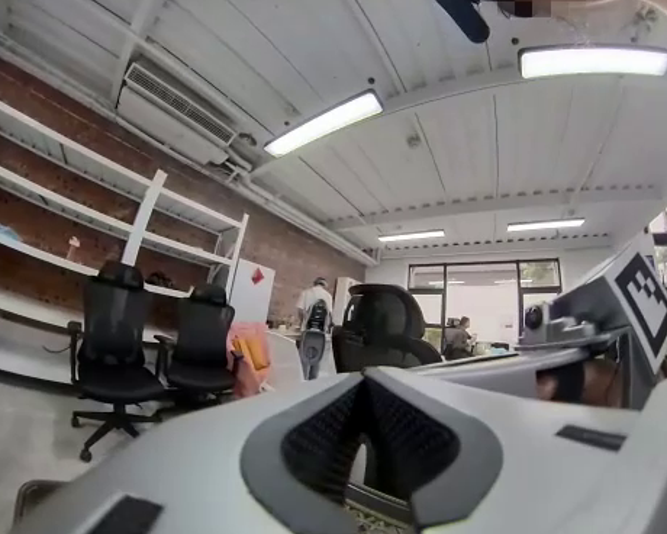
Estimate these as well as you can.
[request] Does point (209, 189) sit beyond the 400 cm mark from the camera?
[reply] nope
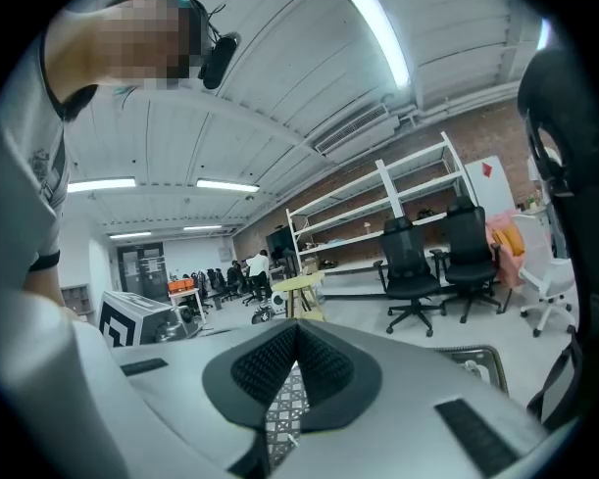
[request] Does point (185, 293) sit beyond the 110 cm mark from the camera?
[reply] yep
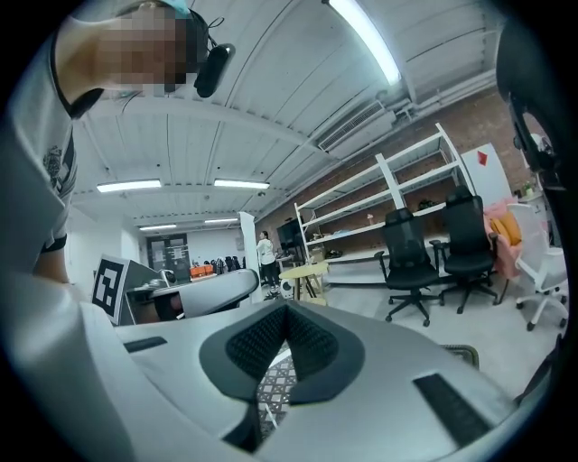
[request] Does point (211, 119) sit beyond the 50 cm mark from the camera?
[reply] yep
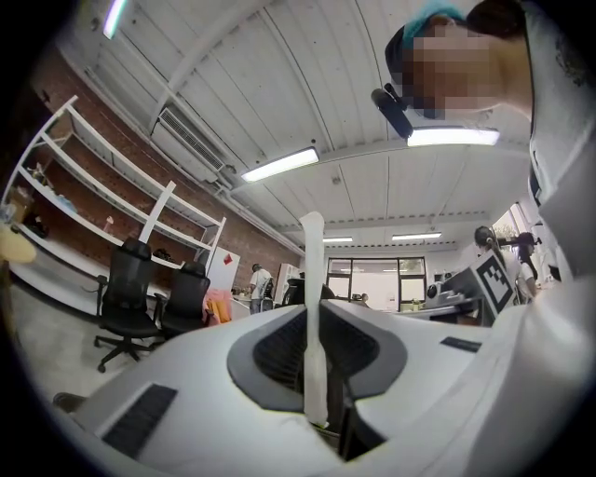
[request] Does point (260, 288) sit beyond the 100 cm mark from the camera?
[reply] yep
